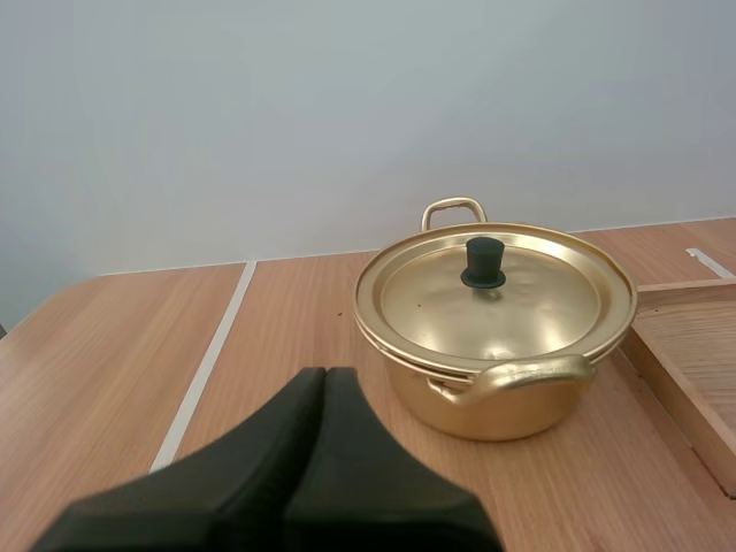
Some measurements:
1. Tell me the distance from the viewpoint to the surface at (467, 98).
The depth is 0.41 m.
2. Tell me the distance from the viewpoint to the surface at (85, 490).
The depth is 0.26 m.
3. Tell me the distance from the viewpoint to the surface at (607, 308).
The depth is 0.25 m.
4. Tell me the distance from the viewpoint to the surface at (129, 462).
The depth is 0.27 m.
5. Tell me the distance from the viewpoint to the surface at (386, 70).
The depth is 0.40 m.
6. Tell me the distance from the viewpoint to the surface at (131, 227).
The depth is 0.48 m.
